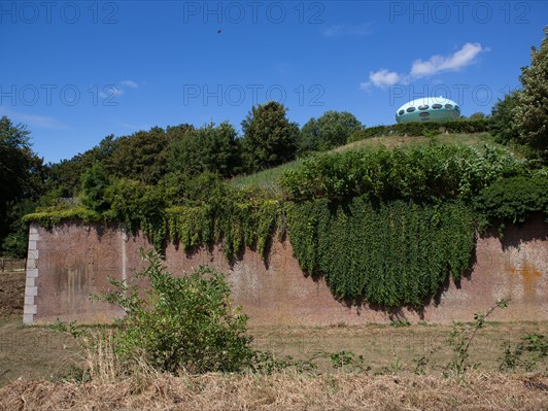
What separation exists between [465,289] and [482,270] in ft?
2.10

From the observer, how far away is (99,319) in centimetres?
1161

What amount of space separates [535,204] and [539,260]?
1.40 metres

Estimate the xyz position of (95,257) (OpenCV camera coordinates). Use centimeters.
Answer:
(-493, 142, 1191)

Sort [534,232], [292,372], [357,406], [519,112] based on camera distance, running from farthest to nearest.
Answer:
[519,112] > [534,232] > [292,372] > [357,406]

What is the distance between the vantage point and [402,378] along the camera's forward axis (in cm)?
389

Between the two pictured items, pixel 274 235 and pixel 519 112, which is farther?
pixel 519 112

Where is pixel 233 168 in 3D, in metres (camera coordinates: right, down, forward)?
(-3.22, -2.94, 33.96)

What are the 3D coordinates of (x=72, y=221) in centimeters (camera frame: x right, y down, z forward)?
(-563, 46, 1209)

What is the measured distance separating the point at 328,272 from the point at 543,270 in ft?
16.8

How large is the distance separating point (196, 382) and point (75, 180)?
41.8 meters

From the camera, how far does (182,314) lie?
417 centimetres

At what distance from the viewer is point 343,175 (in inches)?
414

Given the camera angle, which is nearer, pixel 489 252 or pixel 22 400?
pixel 22 400

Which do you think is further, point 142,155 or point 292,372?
point 142,155

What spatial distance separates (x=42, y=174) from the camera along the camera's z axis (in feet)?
144

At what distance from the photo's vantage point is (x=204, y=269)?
16.2 feet

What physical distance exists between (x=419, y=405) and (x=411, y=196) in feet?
25.0

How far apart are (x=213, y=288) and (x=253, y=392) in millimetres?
1254

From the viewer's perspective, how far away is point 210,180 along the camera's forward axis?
11.8m

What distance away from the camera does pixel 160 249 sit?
11594mm

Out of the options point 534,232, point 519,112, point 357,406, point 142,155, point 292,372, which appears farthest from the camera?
point 142,155

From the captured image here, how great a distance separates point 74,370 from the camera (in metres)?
4.47
